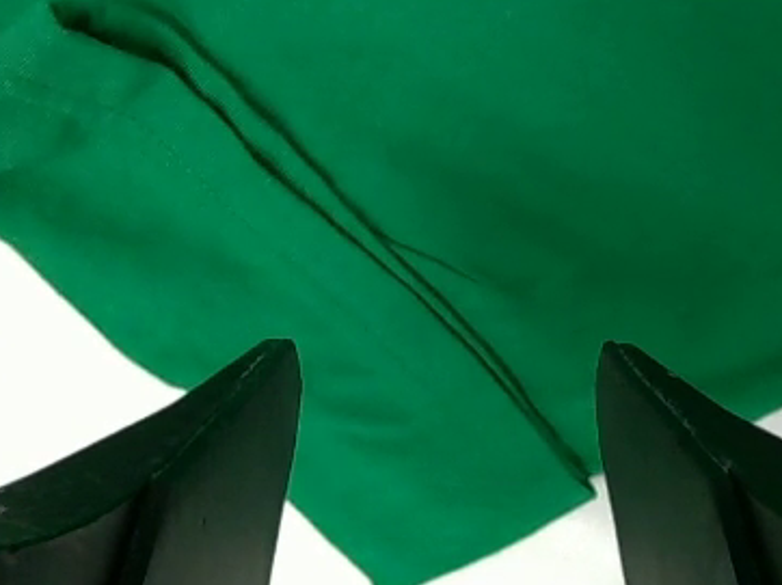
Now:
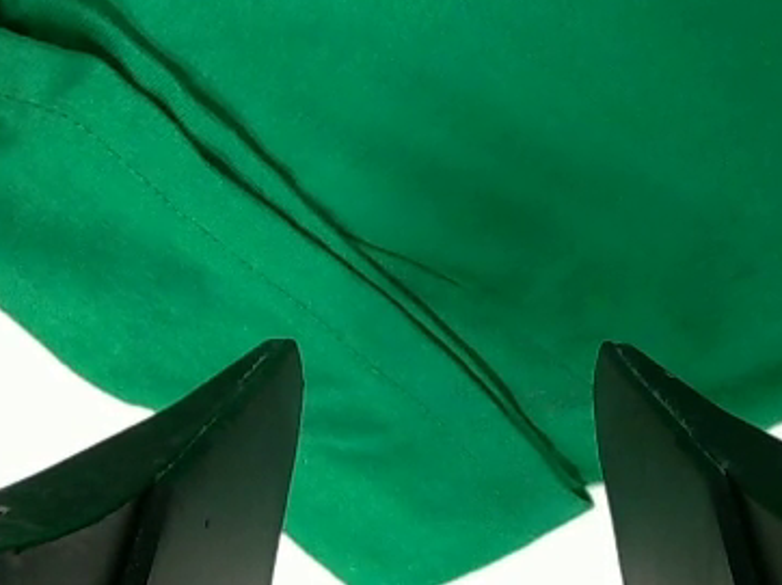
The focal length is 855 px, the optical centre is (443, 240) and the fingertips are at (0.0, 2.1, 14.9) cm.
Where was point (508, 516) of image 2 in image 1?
[516, 504]
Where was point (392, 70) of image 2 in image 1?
[424, 84]
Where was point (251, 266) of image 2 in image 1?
[291, 260]
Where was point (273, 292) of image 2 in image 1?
[309, 285]
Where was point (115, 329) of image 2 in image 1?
[165, 314]
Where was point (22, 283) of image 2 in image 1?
[82, 270]
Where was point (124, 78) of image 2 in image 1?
[188, 86]
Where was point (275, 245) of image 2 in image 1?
[314, 241]
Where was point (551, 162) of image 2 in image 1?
[563, 171]
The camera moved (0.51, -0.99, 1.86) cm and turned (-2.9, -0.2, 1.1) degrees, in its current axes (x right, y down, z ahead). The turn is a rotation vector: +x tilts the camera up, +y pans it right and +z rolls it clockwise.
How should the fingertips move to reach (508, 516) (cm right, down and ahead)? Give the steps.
In image 1: (516, 504)
Lens distortion: small
Without the rotation = (516, 504) rotated by (2.9, 0.2, -1.1) degrees = (523, 456)
Shift in y = 456 − 516 = -60 px
Pixels from centre = 456 − 240 = 216 px
Depth = (focal length × move down − pixels from centre × move ahead) ÷ shift = (855 × (-0.99) − 216 × 1.86) ÷ (-60) = (-846.45 − 401.76) ÷ (-60) = -1248.21 ÷ (-60) = 20.8 cm
Right of the camera = (x − centre x) × depth ÷ focal length = (508 − 443) × 20.8 ÷ 855 = 1.6 cm
Down from the camera = (y − centre y) × depth ÷ focal length = (516 − 240) × 20.8 ÷ 855 = 6.7 cm
From the fingertips = (right, down, depth) − fingertips = (1.6, 6.7, 20.8) − (0.0, 2.1, 14.9) = (1.6, 4.6, 5.9) cm
Is that point where the fingertips would close? no
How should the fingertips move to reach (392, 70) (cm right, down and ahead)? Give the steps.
In image 1: (424, 84)
Lens distortion: small
Without the rotation = (424, 84) rotated by (2.9, 0.2, -1.1) degrees = (423, 39)
Shift in x = 423 − 392 = 31 px
Pixels from centre = 423 − 443 = -20 px
Depth = (focal length × move right − pixels from centre × move ahead) ÷ shift = (855 × 0.51 − (-20) × 1.86) ÷ 31 = (436.05 − (-37.2)) ÷ 31 = 473.25 ÷ 31 = 15.3 cm
Right of the camera = (x − centre x) × depth ÷ focal length = (392 − 443) × 15.3 ÷ 855 = -0.9 cm
Down from the camera = (y − centre y) × depth ÷ focal length = (70 − 240) × 15.3 ÷ 855 = -3.0 cm
From the fingertips = (right, down, depth) − fingertips = (-0.9, -3.0, 15.3) − (0.0, 2.1, 14.9) = (-0.9, -5.1, 0.4) cm
Is that point where the fingertips would close? no
